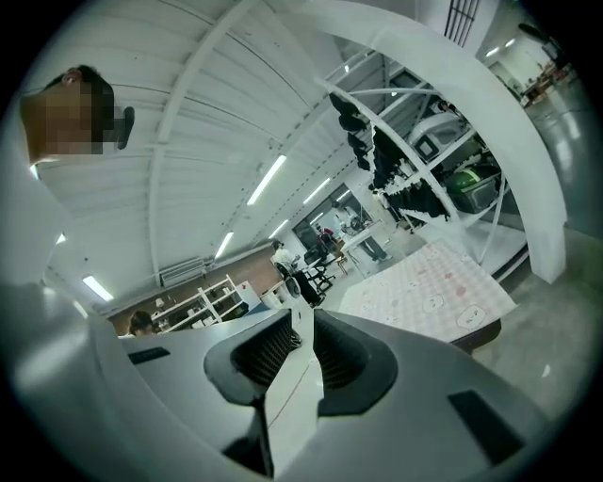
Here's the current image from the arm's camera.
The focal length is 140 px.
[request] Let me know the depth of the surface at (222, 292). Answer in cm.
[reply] Looks like 424.5 centimeters.
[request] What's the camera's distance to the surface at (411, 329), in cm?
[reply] About 35.3 centimeters from the camera.
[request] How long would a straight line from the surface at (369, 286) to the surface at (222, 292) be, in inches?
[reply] Straight line: 187.8 inches.
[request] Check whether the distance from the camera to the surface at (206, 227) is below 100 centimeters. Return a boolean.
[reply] False
